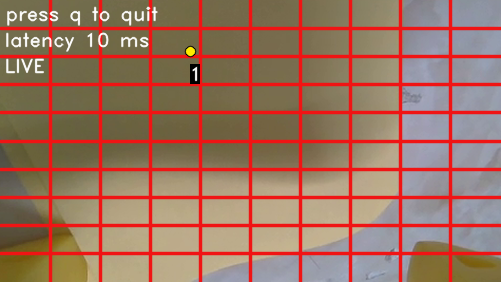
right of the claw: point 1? No.
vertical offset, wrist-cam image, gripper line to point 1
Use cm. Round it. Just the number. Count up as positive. +4
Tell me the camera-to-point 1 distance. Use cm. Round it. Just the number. 9
